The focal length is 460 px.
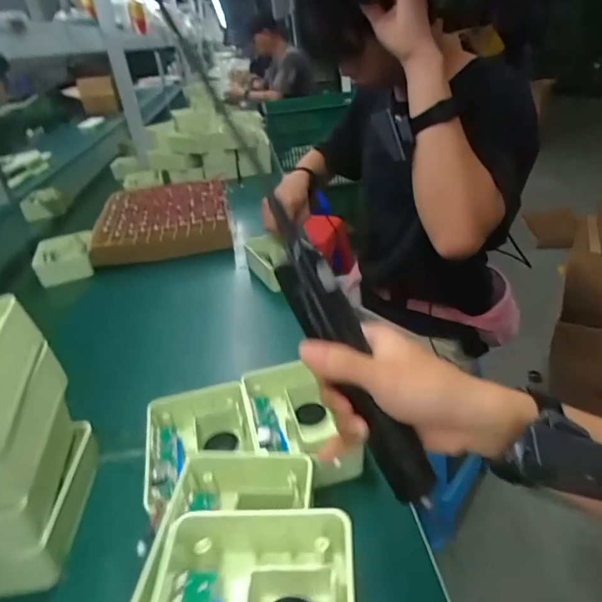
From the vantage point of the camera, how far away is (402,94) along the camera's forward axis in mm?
745

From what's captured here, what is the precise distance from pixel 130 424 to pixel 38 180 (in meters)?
1.397

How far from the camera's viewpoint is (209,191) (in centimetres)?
118.4

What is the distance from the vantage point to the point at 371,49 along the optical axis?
64.3cm

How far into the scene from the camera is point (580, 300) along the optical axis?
155.2 centimetres

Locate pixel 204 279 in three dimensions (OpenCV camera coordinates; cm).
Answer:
(-19.0, -4.5, 92.0)

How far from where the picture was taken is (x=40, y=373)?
0.430 metres

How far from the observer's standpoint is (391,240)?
834mm

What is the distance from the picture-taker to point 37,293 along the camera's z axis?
878 mm

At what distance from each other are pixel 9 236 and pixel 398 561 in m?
1.273

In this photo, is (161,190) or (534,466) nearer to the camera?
(534,466)

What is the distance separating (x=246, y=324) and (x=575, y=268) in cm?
128.2

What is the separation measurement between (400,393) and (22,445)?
0.976 feet

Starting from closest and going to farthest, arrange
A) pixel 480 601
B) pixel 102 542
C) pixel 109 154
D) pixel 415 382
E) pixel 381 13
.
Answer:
pixel 415 382, pixel 102 542, pixel 381 13, pixel 480 601, pixel 109 154

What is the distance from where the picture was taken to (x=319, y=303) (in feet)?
1.049

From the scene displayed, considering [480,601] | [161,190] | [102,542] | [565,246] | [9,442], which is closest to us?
[9,442]

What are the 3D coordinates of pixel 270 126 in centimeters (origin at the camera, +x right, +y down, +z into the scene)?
(-15.7, -89.5, 229.2)

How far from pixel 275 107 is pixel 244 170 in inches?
38.10

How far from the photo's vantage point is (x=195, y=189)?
119.9cm

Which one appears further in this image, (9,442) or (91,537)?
(91,537)

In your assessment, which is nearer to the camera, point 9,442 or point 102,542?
point 9,442

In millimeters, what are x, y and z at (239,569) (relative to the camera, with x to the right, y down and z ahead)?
(-38, 168, 304)

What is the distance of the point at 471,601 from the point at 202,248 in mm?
790
